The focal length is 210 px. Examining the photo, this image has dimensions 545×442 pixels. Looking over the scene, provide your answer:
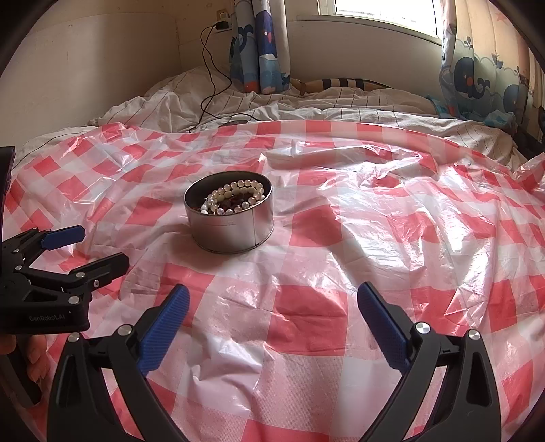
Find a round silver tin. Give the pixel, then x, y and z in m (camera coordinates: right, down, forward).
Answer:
[232,231], at (-0.039, 0.003, 0.195)

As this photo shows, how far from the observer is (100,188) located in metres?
0.300

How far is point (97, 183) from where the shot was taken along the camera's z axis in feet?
0.984

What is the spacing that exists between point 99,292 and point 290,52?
41.46 inches

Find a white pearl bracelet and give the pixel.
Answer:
(235, 197)

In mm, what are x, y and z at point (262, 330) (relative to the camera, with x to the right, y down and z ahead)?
(-8, 74, 139)

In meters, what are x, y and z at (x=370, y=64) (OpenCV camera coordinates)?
(0.444, -0.751, 0.658)

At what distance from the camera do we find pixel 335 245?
7.63 inches

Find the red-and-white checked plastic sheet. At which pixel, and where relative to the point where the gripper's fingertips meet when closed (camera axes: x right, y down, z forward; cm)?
[375,238], offset (9.8, -2.7, 5.9)

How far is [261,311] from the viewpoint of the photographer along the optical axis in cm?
14.9

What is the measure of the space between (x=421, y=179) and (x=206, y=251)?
359 mm

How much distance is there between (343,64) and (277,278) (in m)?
0.996

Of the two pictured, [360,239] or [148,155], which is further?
[148,155]

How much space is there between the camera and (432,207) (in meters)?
0.216

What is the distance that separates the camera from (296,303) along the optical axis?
0.151 metres

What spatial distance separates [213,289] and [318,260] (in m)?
0.096

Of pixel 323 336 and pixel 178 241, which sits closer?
pixel 323 336

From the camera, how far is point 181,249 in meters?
0.208

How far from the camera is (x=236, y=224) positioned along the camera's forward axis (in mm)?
192

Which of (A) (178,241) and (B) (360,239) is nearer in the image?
(B) (360,239)
